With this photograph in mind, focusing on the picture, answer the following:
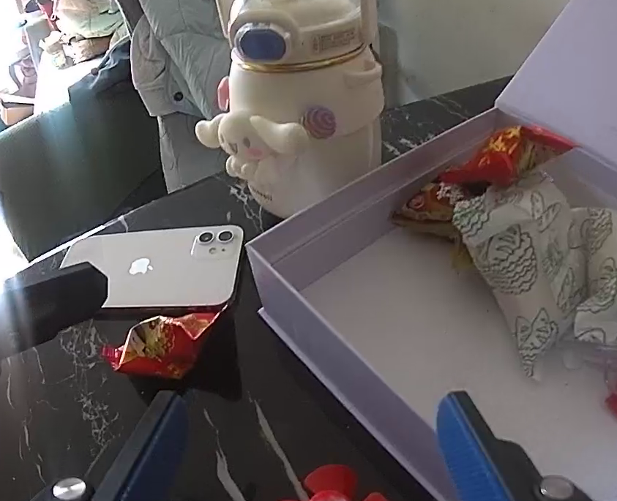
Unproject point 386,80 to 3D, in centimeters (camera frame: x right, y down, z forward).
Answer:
(17.8, -39.3, 97.2)

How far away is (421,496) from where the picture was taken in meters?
0.184

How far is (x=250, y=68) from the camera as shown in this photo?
240mm

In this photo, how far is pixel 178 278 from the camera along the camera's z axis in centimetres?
28.8

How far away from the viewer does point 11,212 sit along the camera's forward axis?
3.080 feet

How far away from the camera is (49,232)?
1022mm

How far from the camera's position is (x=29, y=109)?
198.4 cm

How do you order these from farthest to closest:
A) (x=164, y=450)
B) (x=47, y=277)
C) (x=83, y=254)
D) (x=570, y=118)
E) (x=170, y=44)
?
1. (x=170, y=44)
2. (x=83, y=254)
3. (x=570, y=118)
4. (x=47, y=277)
5. (x=164, y=450)

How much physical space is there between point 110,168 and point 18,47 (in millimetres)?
2358

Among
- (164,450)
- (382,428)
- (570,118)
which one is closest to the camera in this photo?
(164,450)

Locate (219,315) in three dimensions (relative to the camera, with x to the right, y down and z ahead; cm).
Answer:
(-5.5, 4.0, 27.2)

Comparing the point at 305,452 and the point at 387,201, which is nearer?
the point at 305,452

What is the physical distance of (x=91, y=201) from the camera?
104.2 cm

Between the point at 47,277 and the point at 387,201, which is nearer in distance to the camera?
the point at 47,277

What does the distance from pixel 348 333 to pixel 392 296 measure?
1.46 inches

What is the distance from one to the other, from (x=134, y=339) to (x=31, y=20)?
2.932 meters

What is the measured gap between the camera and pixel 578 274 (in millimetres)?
218

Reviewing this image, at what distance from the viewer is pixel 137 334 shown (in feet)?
0.778

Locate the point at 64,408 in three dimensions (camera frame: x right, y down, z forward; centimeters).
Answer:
(-15.0, 9.4, 23.4)

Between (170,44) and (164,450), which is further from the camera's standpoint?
(170,44)

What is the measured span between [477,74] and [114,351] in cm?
73.4

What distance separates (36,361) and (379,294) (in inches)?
9.22

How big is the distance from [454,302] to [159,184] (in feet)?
3.199
